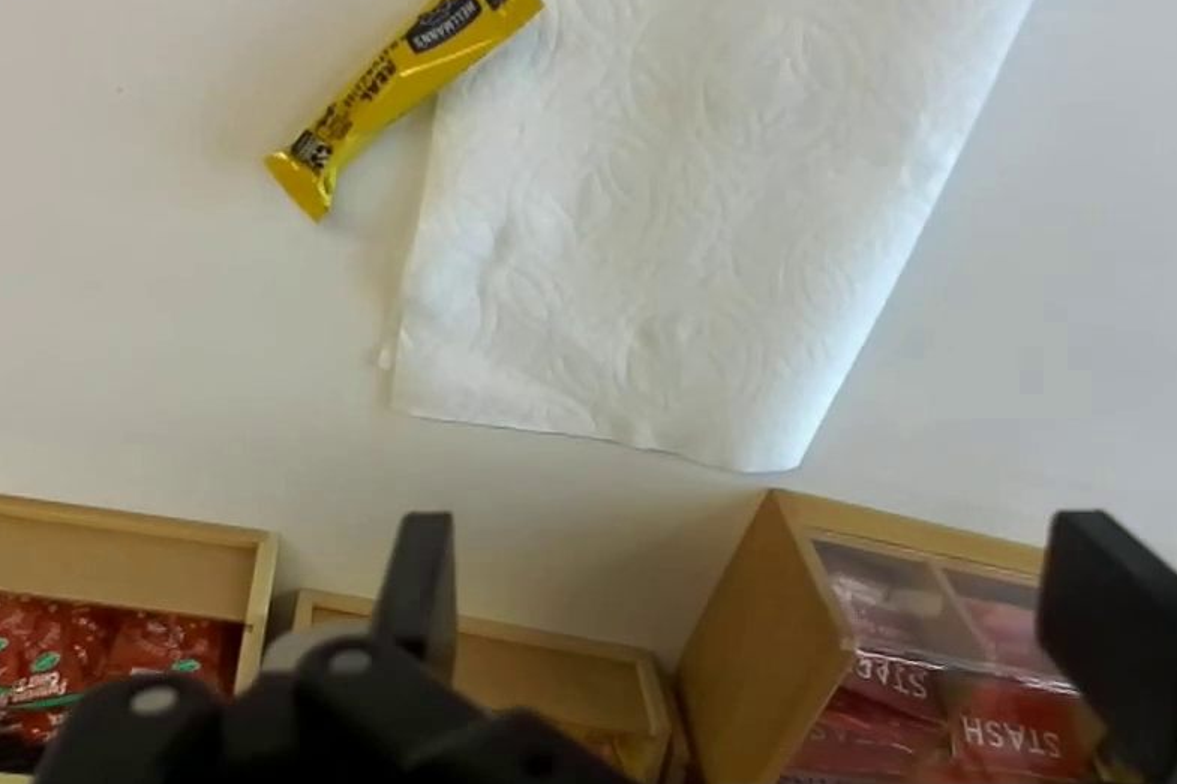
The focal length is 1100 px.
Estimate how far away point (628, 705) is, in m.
0.485
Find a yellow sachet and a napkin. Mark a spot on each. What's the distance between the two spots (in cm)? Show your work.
Yellow sachet: at (489, 3), depth ≈ 33.7 cm
Napkin: at (696, 146), depth ≈ 37.1 cm
Difference across the image ≈ 7.7 cm
Depth difference = 37.1 - 33.7 = 3.4 cm
Distance = √(difference across the image² + depth difference²) = √(7.7² + 3.4²) = 8.4 cm
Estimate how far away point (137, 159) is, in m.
0.363
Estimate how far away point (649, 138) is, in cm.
36.9
